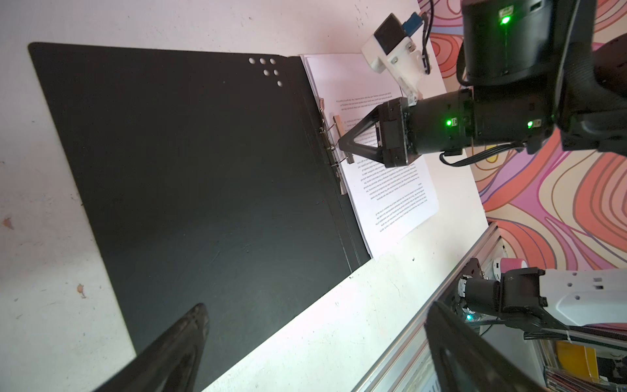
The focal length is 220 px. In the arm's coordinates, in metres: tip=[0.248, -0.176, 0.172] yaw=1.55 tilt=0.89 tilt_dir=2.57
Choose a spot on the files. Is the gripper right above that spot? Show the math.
Files: at (390, 189)
Going straight down, the gripper lands at: (225, 282)
Error right in the picture ≈ 0.270 m
Error up in the picture ≈ 0.131 m
Picture right, in the arm's axes = (cos(yaw), sin(yaw)) = (cos(1.55), sin(1.55)) = (0.021, 1.000)
Picture up, in the arm's axes = (-sin(yaw), cos(yaw)) = (-1.000, 0.021)
Move = error right * picture right + error up * picture up = 0.270 * (0.021, 1.000) + 0.131 * (-1.000, 0.021) = (-0.125, 0.273) m
Goal = tip + move = (0.248, -0.176) + (-0.125, 0.273) = (0.123, 0.097) m
Length of the move = sqrt((-0.125)^2 + 0.273^2) = 0.300 m
Lined up (within 0.02 m)? 0.300 >= 0.02, so no
